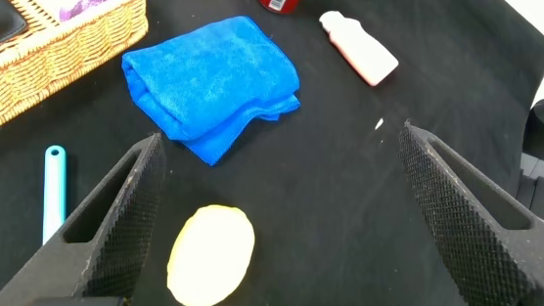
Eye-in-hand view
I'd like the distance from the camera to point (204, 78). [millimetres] Maybe 292 millimetres.
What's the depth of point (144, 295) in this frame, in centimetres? Approximately 24.2 centimetres.
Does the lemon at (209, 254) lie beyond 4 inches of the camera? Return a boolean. True
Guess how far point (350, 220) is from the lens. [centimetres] 33.1 centimetres.
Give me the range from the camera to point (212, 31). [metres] About 0.328 metres from the camera.
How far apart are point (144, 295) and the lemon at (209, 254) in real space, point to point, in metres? Roughly 0.067 metres in a straight line.
